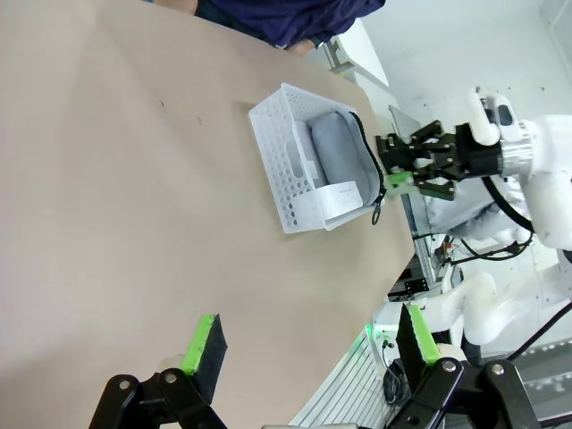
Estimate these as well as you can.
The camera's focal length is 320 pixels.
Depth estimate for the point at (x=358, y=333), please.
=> about 584 millimeters
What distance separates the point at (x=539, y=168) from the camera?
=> about 383 millimeters
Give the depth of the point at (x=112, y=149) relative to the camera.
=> about 278 millimeters
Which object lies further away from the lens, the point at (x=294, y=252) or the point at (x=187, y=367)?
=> the point at (x=294, y=252)
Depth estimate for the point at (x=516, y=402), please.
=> about 64 millimeters
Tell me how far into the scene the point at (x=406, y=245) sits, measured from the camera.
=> about 980 millimeters
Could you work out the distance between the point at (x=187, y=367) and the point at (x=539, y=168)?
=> about 522 millimeters
